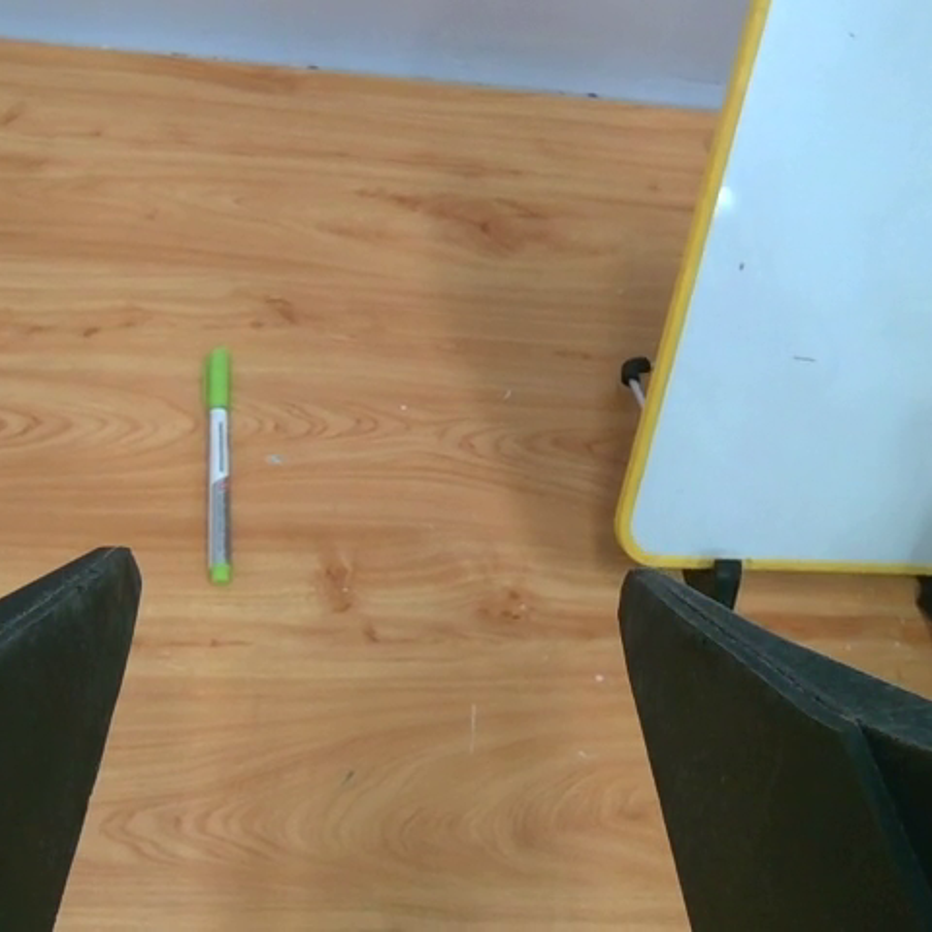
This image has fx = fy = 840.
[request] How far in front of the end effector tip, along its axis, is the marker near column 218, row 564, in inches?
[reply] Roughly 5.9 inches
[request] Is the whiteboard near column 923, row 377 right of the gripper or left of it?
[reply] Right
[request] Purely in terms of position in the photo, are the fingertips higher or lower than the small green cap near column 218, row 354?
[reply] Lower
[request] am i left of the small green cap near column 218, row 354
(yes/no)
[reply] No
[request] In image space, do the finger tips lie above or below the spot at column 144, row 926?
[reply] Above
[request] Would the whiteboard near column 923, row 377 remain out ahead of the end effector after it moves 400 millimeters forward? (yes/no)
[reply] No
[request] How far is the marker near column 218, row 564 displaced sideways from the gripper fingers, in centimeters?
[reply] Left: 8.2 centimeters
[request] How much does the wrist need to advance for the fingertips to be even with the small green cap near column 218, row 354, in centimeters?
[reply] Roughly 27.8 centimeters
